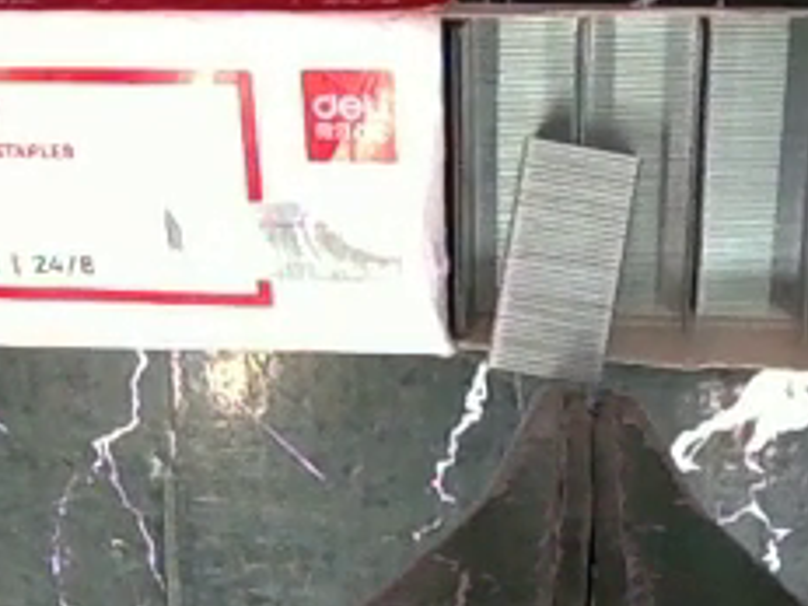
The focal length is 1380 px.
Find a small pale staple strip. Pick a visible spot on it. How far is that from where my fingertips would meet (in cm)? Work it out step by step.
Where the fingertips would meet: at (595, 435), depth ≈ 14.9 cm
Small pale staple strip: at (571, 208), depth ≈ 14.8 cm
Forward = object depth - fingertip depth = 14.8 - 14.9 = -0.1 cm
Right of the fingertips ≈ -0.3 cm
Down from the fingertips ≈ -2.5 cm
Distance = √(forward² + right² + down²) = √((-0.1)² + (-0.3)² + (-2.5)²) = 2.5 cm
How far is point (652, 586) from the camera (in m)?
0.09
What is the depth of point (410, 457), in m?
0.17
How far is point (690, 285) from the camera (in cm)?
15.8
